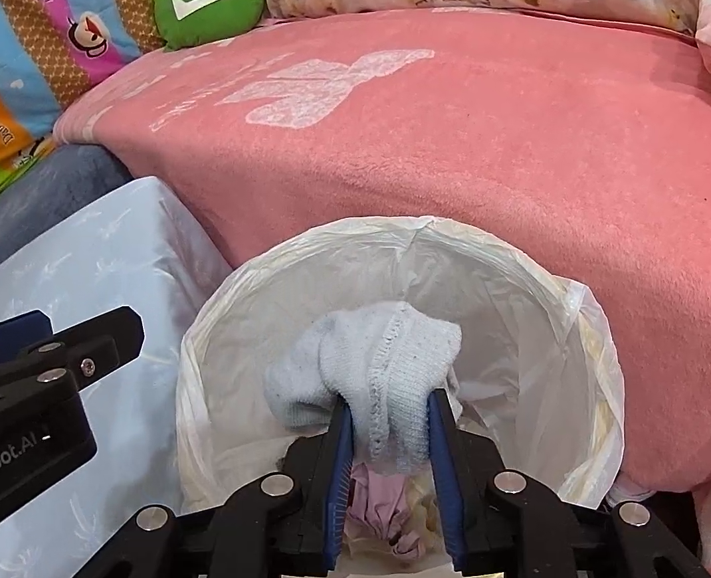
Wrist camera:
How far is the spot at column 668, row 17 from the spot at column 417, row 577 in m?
0.910 meters
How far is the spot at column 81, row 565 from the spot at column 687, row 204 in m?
0.471 meters
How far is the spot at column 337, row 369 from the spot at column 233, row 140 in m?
0.376 meters
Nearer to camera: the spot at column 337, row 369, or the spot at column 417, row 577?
the spot at column 337, row 369
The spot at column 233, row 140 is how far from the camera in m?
0.416 meters
